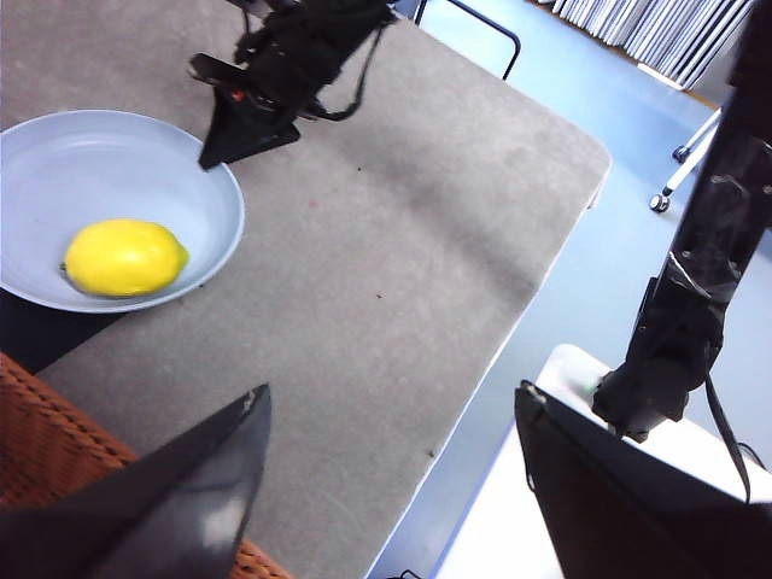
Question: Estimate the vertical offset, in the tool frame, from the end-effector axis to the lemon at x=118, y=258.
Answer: down: 5.4 cm

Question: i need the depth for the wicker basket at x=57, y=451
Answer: 34.3 cm

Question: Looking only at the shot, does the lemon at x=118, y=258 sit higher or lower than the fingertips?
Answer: higher

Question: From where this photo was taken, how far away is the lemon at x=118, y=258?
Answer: 42.4 cm

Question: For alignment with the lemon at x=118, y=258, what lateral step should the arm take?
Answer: left: 21.3 cm

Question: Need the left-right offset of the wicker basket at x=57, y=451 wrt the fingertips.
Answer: left: 21.1 cm

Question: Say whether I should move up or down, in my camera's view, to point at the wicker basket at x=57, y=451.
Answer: down

